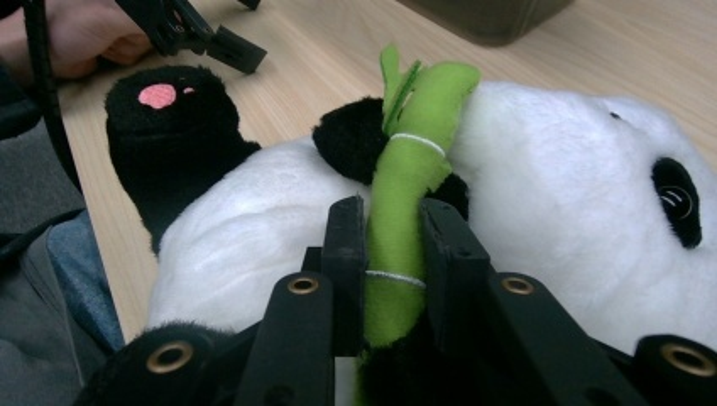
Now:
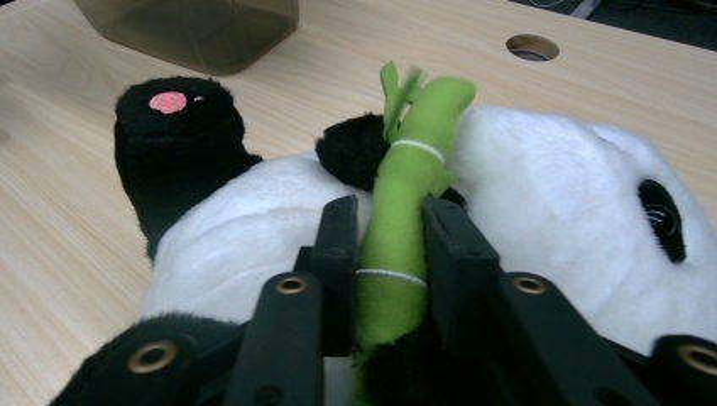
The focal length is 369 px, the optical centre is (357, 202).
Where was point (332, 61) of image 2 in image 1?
[618, 55]
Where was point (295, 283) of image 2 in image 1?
on the gripper
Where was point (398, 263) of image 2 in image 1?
moved
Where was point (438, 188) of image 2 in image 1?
moved
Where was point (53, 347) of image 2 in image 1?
hidden
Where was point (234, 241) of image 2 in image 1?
moved
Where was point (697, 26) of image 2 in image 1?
out of view
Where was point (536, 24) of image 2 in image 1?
out of view
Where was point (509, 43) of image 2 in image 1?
out of view
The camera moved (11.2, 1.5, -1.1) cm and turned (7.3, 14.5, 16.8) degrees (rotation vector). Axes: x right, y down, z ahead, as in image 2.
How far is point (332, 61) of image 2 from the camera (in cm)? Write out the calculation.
Match in image 1: (618, 55)
Lens distortion: small
Without the rotation = (618, 55) rotated by (-7.3, -14.5, -16.8) degrees = (453, 75)
Disparity in x = 453 - 332 = 121 px
Pixels from centre = 453 - 357 = 96 px
Depth = (focal length * move right - pixels from centre * move ahead) / disparity = (369 * 11.2 - 96 * (-1.1)) / 121 = (4132.8 - (-105.6)) / 121 = 4238.4 / 121 = 35.0 cm
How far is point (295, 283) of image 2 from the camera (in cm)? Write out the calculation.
Match in image 1: it moves with the camera, so can't triangulate
Depth ~ 6.9 cm
